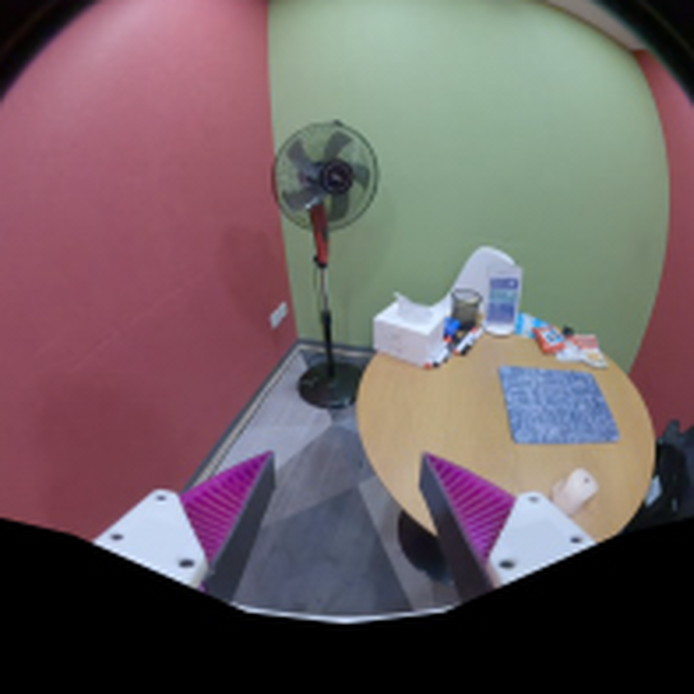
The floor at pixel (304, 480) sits 1.261 metres from the camera.
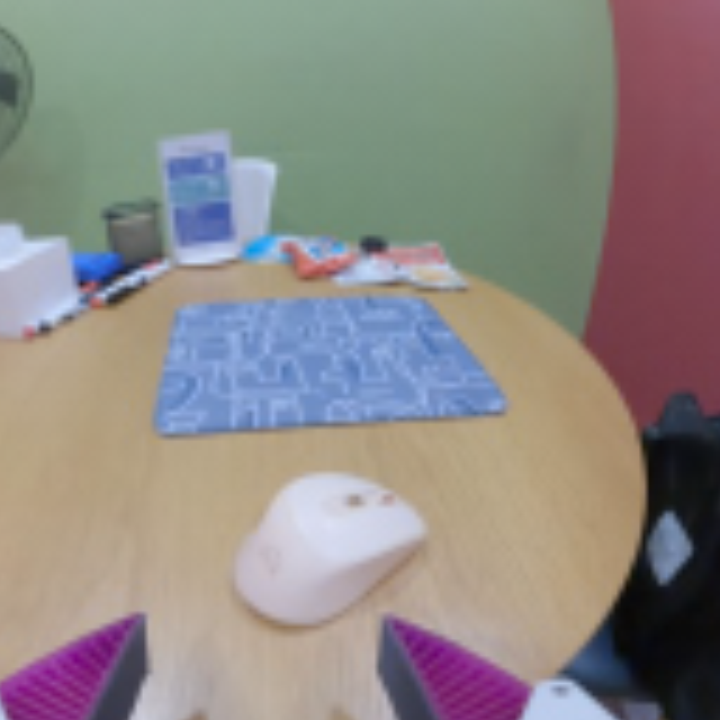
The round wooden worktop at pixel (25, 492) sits 0.281 metres from the camera.
